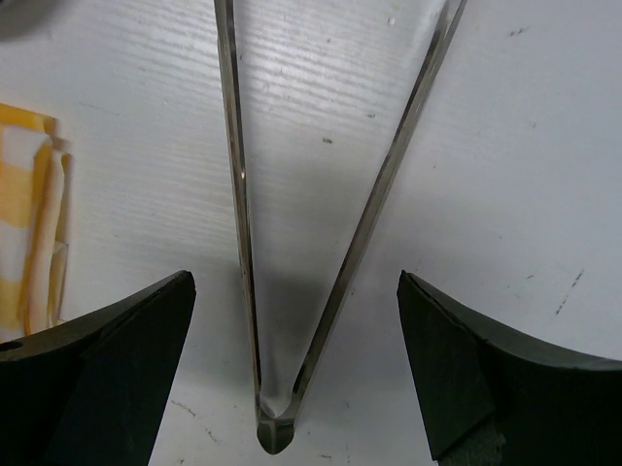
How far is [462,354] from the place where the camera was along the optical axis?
0.289 ft

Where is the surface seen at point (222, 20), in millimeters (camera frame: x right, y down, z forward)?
(-38, -94, 162)

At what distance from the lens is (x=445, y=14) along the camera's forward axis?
16.3 cm

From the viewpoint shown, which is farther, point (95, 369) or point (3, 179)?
point (3, 179)

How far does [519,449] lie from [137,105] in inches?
7.20

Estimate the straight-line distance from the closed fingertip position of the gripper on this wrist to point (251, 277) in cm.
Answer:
4.6

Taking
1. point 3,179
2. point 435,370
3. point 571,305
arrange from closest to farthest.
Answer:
1. point 435,370
2. point 3,179
3. point 571,305

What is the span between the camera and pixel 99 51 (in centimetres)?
16.4

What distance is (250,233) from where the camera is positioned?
7.25 inches

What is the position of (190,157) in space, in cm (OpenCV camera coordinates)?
(-5.6, -3.7, 17.6)

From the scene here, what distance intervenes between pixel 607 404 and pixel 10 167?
8.28 inches

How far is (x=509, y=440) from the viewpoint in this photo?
6.9cm

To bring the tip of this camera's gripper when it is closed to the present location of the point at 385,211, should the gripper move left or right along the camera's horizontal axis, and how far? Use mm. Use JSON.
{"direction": "right", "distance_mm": 42}

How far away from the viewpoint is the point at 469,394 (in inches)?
3.28

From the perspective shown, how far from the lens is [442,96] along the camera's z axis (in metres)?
0.171

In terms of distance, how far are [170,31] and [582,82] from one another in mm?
185

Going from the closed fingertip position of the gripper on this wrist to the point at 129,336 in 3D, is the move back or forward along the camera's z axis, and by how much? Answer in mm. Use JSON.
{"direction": "back", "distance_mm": 51}

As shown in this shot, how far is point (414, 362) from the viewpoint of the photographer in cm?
12.7

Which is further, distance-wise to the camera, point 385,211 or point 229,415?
point 229,415

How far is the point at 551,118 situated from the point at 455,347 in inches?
5.47

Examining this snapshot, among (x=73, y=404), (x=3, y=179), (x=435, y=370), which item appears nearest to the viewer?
(x=73, y=404)

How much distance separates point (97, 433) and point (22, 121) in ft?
0.482

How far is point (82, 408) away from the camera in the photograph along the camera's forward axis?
7.8 cm

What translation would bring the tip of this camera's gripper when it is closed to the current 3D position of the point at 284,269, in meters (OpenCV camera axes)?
(-0.007, -0.001, 0.040)

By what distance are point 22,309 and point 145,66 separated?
0.129 metres

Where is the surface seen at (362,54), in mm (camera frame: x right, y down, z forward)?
(23, -81, 166)
